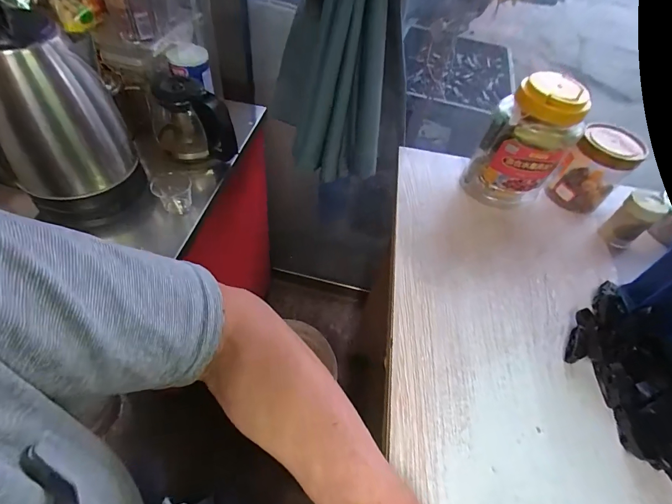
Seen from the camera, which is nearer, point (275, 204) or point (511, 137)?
point (511, 137)

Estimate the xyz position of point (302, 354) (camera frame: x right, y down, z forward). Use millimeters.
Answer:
(-28, 84, 296)

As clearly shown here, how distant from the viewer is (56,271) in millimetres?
196

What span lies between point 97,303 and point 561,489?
1.302 feet

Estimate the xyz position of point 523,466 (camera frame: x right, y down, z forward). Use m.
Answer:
(0.171, 0.195, 0.327)

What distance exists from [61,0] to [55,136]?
0.220 metres

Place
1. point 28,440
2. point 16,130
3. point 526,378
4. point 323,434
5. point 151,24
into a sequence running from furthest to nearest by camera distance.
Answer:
1. point 151,24
2. point 16,130
3. point 526,378
4. point 323,434
5. point 28,440

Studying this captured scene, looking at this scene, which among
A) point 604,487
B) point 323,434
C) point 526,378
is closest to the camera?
point 323,434

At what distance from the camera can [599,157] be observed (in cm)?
50.3

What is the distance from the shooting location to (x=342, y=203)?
1.101 m

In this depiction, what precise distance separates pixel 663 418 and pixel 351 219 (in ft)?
2.947

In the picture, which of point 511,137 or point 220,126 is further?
point 220,126

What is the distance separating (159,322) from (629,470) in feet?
1.399

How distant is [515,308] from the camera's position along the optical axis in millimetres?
433

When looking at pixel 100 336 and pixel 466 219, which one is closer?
pixel 100 336

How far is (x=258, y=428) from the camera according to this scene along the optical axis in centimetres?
27.3

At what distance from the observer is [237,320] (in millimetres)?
287

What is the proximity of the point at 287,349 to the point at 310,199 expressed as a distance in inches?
30.64

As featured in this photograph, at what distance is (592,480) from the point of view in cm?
32.3

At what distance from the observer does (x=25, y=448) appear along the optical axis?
195 millimetres

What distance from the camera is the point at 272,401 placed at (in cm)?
27.3

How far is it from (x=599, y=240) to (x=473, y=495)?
0.419 metres

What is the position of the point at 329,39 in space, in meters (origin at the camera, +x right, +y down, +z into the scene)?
(-0.010, -0.350, 0.593)
